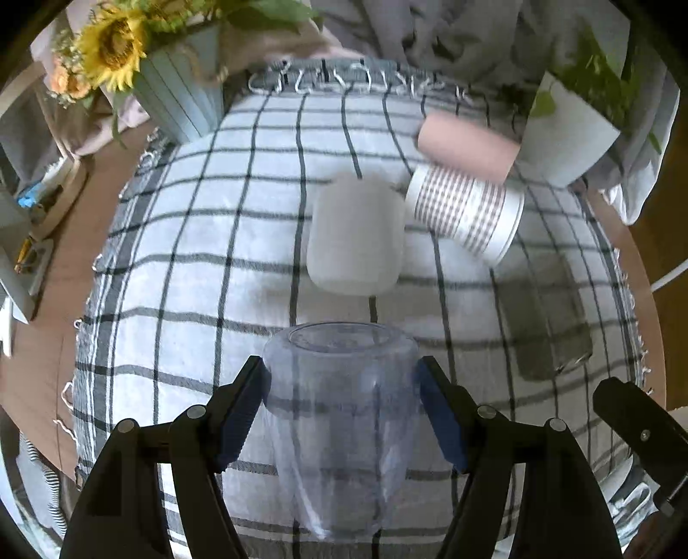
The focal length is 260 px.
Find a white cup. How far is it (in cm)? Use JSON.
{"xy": [354, 255], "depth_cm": 15.8}
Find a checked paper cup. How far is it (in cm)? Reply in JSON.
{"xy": [464, 208], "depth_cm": 17.9}
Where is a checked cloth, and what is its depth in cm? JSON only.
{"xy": [201, 272], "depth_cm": 20.4}
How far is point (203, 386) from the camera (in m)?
0.17
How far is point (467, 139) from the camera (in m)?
0.21
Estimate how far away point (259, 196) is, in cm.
23.8
